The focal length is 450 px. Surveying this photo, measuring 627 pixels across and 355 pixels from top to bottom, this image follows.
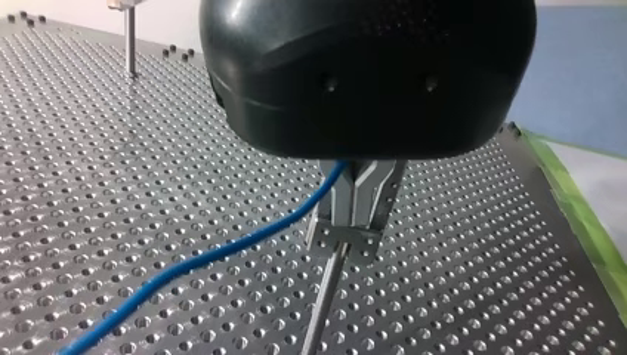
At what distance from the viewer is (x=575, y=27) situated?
37.77 inches

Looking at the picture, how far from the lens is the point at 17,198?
344 millimetres

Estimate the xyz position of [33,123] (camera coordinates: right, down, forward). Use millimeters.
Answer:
(-279, -67, 441)

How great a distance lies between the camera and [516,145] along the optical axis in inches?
26.15

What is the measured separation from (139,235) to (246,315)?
106 mm

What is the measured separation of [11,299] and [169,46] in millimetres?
550

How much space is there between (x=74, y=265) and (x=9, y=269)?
37 mm

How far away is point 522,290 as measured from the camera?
1.235ft

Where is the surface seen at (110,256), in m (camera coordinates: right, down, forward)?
(-0.144, 0.045, 0.313)

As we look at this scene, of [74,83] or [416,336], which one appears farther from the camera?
[74,83]

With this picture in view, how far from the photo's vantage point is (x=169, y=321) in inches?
10.93

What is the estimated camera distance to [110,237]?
329 mm

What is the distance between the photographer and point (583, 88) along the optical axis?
2.799ft

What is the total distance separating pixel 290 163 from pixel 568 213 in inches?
12.57

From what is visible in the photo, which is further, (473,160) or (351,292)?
(473,160)

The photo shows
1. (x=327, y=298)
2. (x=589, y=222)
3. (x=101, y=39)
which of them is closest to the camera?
(x=327, y=298)

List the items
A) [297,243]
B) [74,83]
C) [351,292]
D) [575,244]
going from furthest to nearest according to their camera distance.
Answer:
[74,83] > [575,244] > [297,243] > [351,292]

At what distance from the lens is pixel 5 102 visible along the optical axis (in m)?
0.47

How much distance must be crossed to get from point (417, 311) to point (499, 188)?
256mm

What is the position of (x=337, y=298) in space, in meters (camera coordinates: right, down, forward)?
(0.014, 0.077, 0.323)

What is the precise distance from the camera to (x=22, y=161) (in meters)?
0.39

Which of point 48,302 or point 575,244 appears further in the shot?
point 575,244

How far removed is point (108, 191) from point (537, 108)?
757 millimetres
